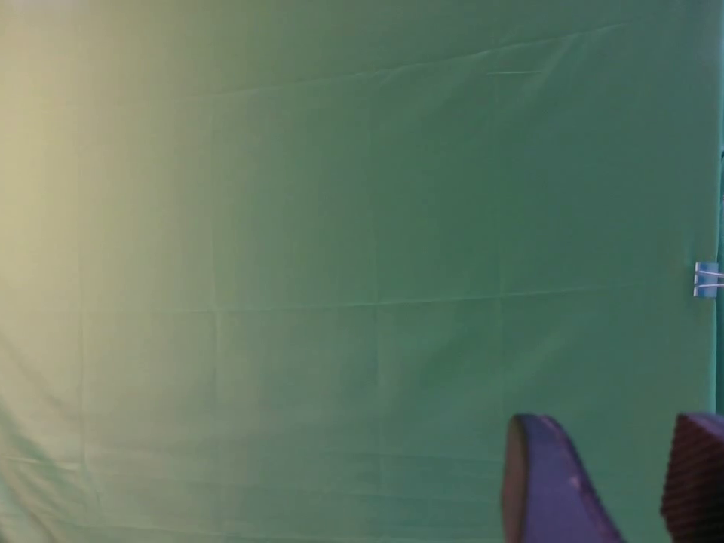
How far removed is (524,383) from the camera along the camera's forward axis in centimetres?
73.1

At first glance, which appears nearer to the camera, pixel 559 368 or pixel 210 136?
pixel 559 368

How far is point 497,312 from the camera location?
74.3 centimetres

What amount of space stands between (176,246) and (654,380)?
580 millimetres

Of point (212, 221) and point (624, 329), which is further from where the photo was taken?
point (212, 221)

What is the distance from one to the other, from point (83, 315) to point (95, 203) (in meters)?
0.150

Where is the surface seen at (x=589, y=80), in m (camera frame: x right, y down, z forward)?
(0.240, -0.202, 0.725)

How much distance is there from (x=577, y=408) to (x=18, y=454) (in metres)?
0.737

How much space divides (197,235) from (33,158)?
10.88 inches

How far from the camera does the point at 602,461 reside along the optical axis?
70.4 centimetres

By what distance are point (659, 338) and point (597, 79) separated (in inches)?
10.92

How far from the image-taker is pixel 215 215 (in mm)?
857

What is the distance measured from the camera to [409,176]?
781 mm

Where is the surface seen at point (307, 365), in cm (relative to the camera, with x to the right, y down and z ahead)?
(-6.5, 11.2, 80.9)

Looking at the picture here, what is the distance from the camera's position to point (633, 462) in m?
0.695

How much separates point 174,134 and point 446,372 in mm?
457

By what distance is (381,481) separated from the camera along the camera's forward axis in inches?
30.32

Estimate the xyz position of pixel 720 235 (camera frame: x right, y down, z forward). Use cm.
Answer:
(35.9, -3.6, 68.6)

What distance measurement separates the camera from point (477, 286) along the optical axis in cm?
75.1

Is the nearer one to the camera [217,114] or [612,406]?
[612,406]

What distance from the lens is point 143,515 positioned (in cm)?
86.1
